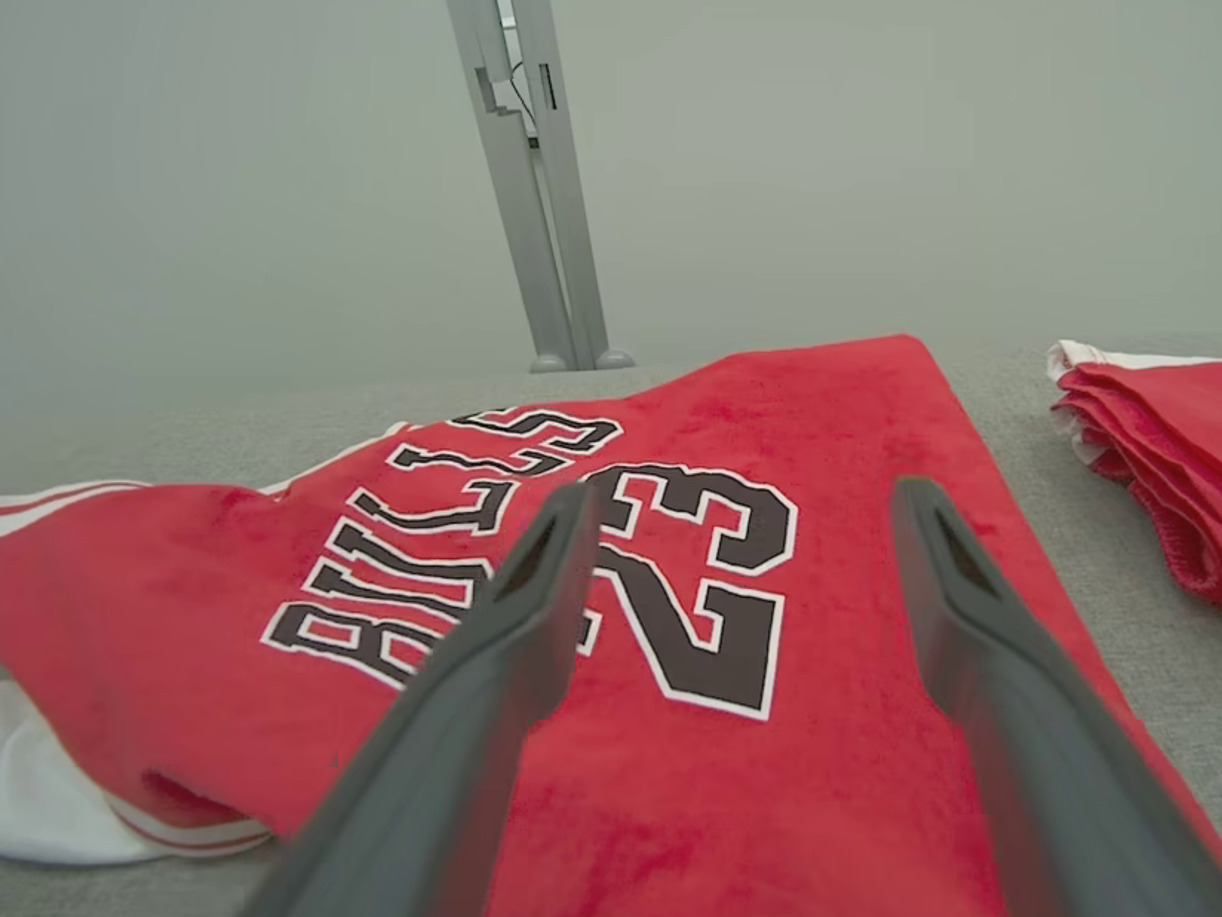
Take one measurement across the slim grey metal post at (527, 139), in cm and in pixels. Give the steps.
Physical span ≈ 7.9 cm
Edge pixels: (483, 149), (572, 130)
Apparent span = √((572 − 483)² + (149 − 130)²) = 91 px
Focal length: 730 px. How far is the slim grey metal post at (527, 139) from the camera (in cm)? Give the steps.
Depth = focal length × physical span / apparent span = 730 × 7.9 / 91 = 63.4 cm
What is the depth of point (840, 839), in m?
0.180
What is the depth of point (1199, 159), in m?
0.617
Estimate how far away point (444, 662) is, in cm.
7.5
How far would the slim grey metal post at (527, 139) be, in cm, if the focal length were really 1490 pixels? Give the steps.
Depth = focal length × physical span / apparent span = 1490 × 7.9 / 91 = 129.4 cm
